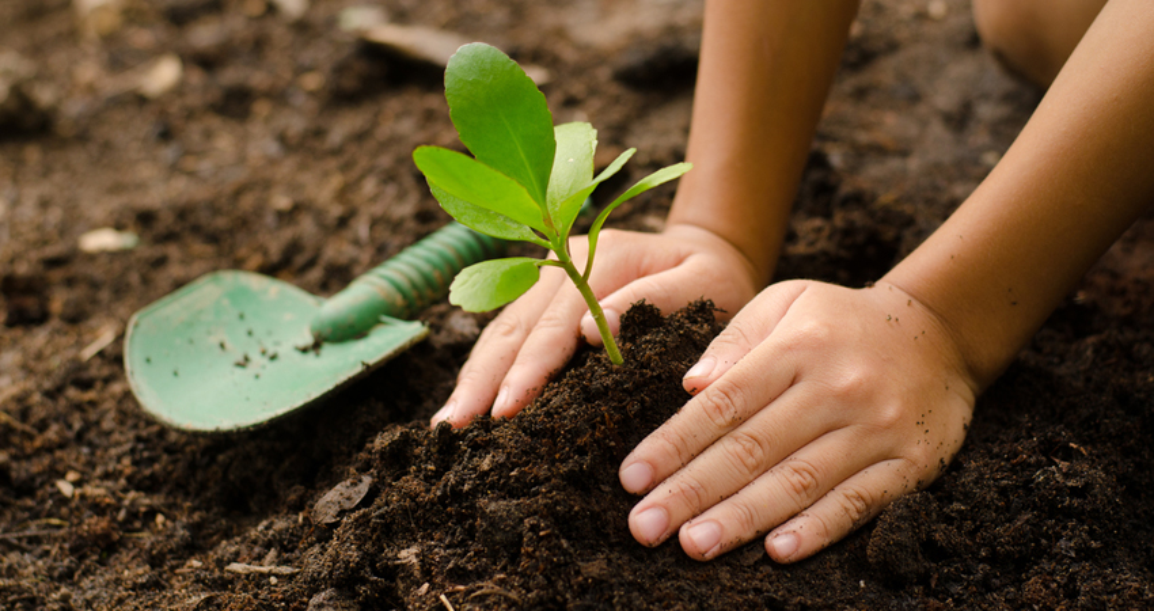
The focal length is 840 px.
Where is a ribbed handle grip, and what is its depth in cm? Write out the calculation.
Position in the image: (403, 283)
Endpoints: (312, 333), (496, 238)
Span in pixels = √((496 - 312)² + (333 - 238)²) = 207 px
Actual span ≈ 10.2 cm
Distance from the camera = focal length · actual span / span in pixels = 840 · 10.2 / 207 = 41.4 cm
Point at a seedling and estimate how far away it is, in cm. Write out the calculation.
Position in the image: (519, 179)
Endpoints: (470, 46), (614, 361)
Span in pixels = √((614 - 470)² + (361 - 46)²) = 346 px
Actual span ≈ 10.7 cm
Distance from the camera = focal length · actual span / span in pixels = 840 · 10.7 / 346 = 26.0 cm
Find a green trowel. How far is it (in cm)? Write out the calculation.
Position in the image: (284, 334)
Endpoints: (132, 386), (504, 247)
Span in pixels = √((504 - 132)² + (386 - 247)²) = 397 px
Actual span ≈ 19.3 cm
Distance from the camera = focal length · actual span / span in pixels = 840 · 19.3 / 397 = 40.8 cm
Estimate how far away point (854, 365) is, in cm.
31.0
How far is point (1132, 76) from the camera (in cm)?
29.5
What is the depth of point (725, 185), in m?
0.401
